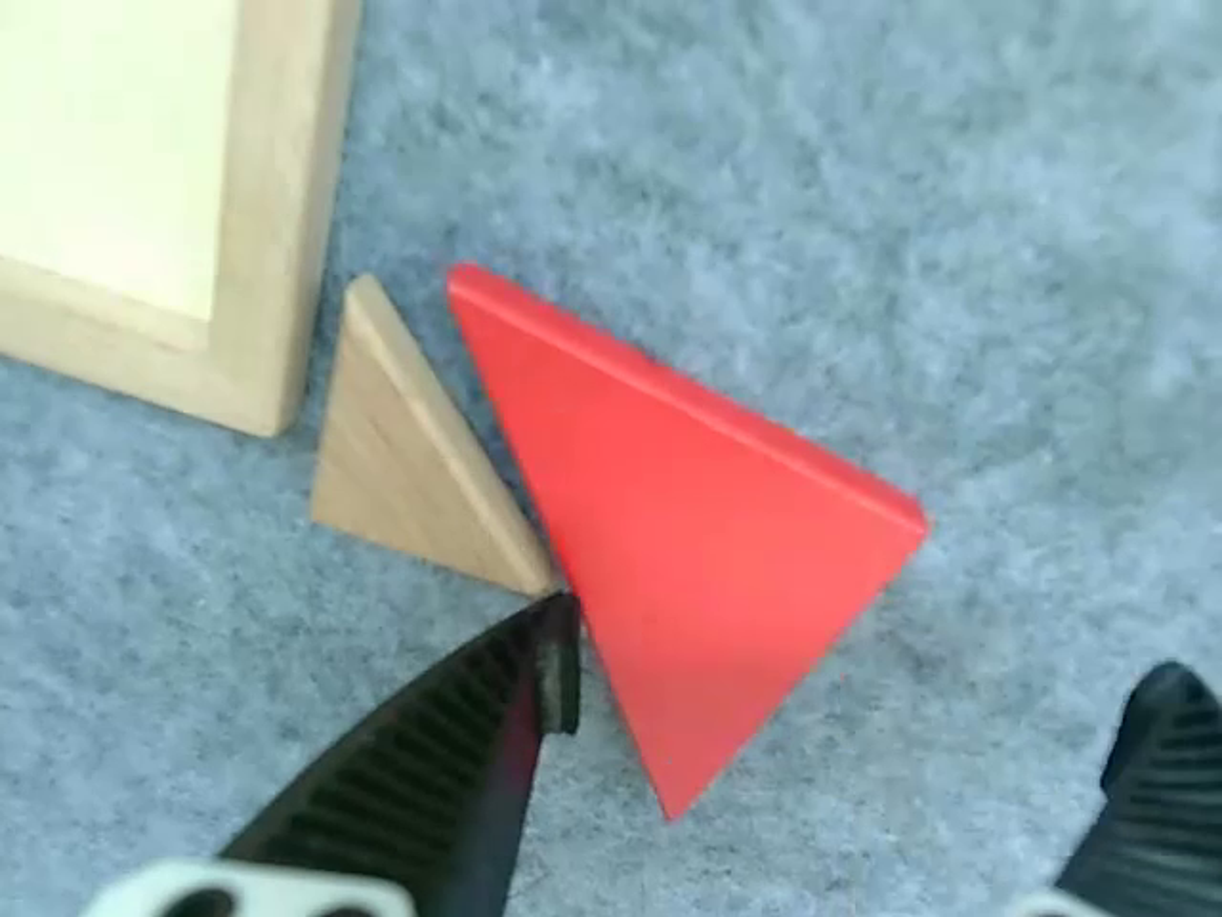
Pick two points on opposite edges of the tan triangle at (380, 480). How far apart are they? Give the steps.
Actual size ≈ 2.5 cm
Endpoints: (317, 521), (467, 426)
Size in the image = √((467 - 317)² + (521 - 426)²) = 178 px
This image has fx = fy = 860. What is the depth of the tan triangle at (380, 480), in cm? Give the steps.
Depth = focal length × actual size / size in the image = 860 × 2.5 / 178 = 12.1 cm
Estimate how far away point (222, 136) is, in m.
0.099
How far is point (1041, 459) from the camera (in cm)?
11.4
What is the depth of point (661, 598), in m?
0.116
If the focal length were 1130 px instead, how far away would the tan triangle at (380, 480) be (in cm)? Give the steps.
Depth = focal length × actual size / size in the image = 1130 × 2.5 / 178 = 15.9 cm
